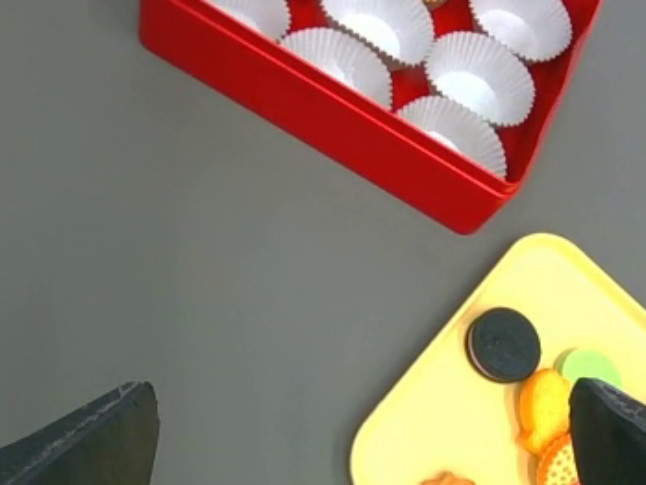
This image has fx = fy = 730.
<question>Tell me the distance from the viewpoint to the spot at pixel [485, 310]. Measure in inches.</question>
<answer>around 16.9 in</answer>
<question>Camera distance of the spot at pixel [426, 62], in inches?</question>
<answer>around 18.8 in</answer>
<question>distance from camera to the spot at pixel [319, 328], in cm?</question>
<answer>around 41.1 cm</answer>
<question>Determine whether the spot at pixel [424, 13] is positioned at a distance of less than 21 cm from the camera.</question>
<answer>no</answer>
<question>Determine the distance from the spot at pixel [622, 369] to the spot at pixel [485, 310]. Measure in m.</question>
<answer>around 0.104 m</answer>
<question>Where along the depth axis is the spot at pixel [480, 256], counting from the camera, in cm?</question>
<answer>around 45.8 cm</answer>
